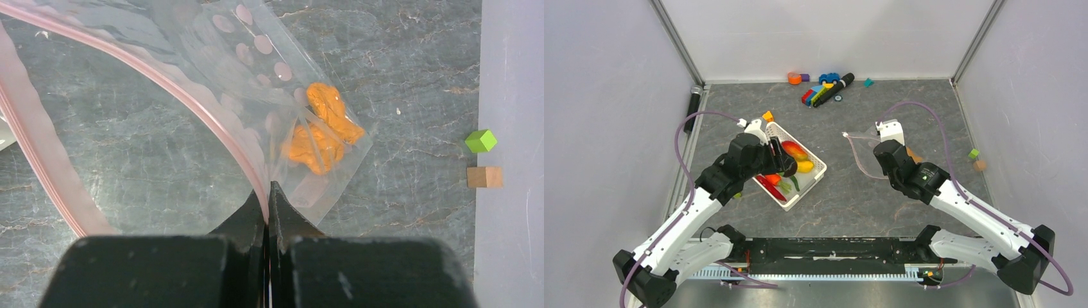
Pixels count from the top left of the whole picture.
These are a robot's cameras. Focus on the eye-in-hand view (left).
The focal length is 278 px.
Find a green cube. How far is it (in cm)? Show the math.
Location: (480, 140)
Opposite edges: (473, 131), (488, 151)
Size in pixels = sqrt((488 - 473)^2 + (151 - 131)^2) = 25 px
Physical size ≈ 3.5 cm
Depth = focal length * physical size / size in pixels = 278 * 3.5 / 25 = 38.9 cm
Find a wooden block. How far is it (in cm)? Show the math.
Location: (484, 176)
Opposite edges: (484, 167), (485, 187)
Size in pixels = sqrt((485 - 484)^2 + (187 - 167)^2) = 20 px
Physical size ≈ 2.9 cm
Depth = focal length * physical size / size in pixels = 278 * 2.9 / 20 = 40.3 cm
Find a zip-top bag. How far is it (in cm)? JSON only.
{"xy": [256, 64], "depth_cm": 33.7}
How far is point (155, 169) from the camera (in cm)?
30.4
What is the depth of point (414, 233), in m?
0.383
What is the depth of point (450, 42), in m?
0.429
